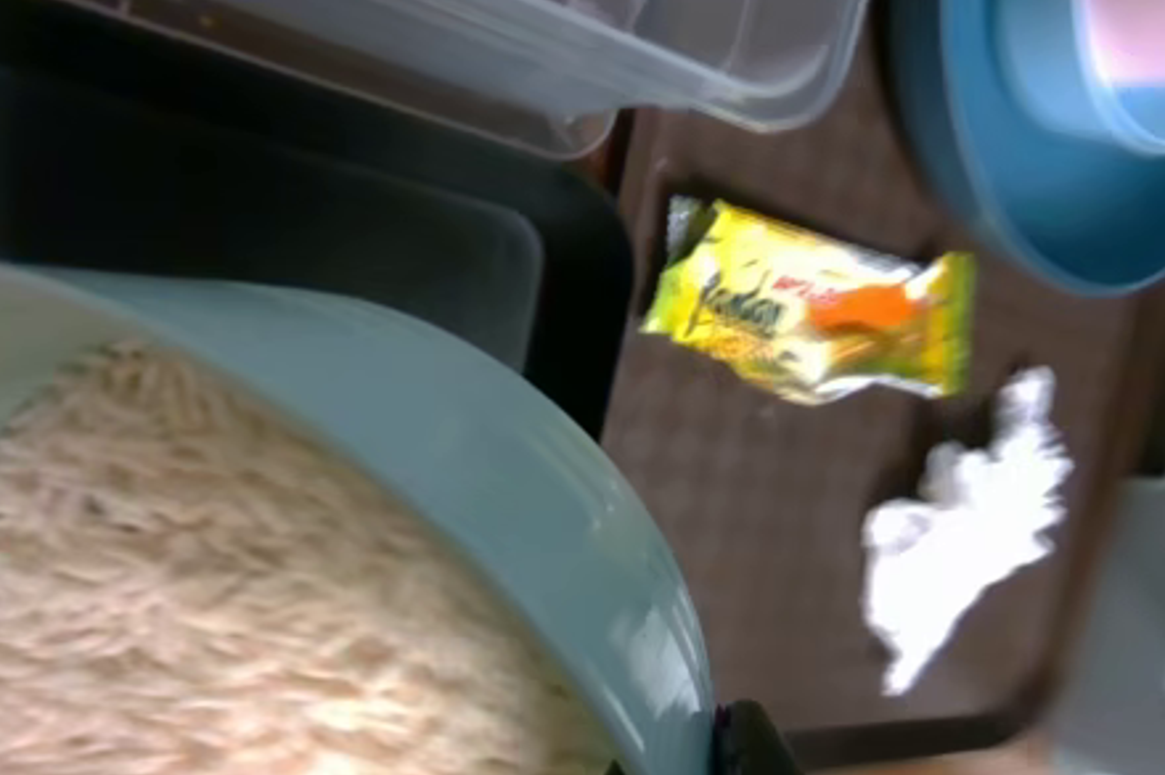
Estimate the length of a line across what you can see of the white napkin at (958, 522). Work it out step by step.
Real size: about 5.4 cm
Endpoints: (921, 484), (1008, 573)
Size in pixels = sqrt((1008 - 921)^2 + (573 - 484)^2) = 124 px
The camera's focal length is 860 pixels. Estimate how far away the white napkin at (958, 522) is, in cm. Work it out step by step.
Depth = focal length * real size / size in pixels = 860 * 5.4 / 124 = 37.5 cm
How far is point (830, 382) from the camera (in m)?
0.31
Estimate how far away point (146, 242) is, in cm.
20.6
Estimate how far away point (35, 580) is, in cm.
10.4
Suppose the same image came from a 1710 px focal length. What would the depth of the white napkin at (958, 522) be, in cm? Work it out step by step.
Depth = focal length * real size / size in pixels = 1710 * 5.4 / 124 = 74.5 cm
